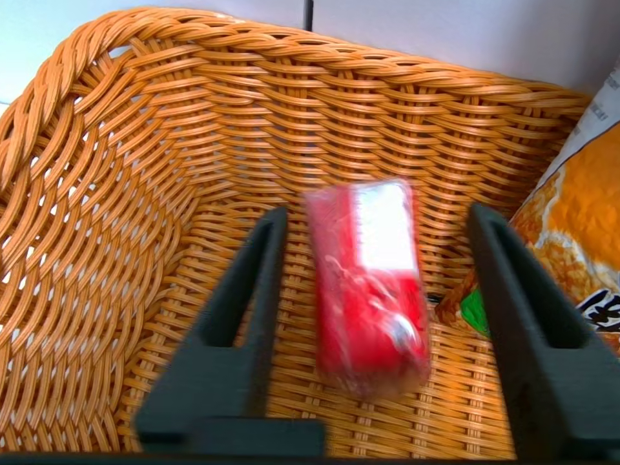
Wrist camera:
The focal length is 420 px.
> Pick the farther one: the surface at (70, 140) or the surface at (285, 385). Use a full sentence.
Between the surface at (285, 385) and the surface at (70, 140), the one that lies farther from the camera is the surface at (285, 385).
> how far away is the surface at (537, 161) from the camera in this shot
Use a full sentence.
Relative to the camera, the surface at (537, 161) sits at a depth of 6.7 in.
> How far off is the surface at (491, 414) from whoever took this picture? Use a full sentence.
The camera is separated from the surface at (491, 414) by 6.9 in.
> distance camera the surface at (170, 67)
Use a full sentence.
The surface at (170, 67) appears at a camera distance of 6.7 in.
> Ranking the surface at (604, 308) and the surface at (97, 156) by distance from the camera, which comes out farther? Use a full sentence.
Of the surface at (604, 308) and the surface at (97, 156), the one with the larger depth is the surface at (97, 156).
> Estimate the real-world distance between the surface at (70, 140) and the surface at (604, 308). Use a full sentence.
The surface at (70, 140) and the surface at (604, 308) are 7.3 in apart.
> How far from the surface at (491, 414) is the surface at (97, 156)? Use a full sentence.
The surface at (97, 156) and the surface at (491, 414) are 7.5 in apart.
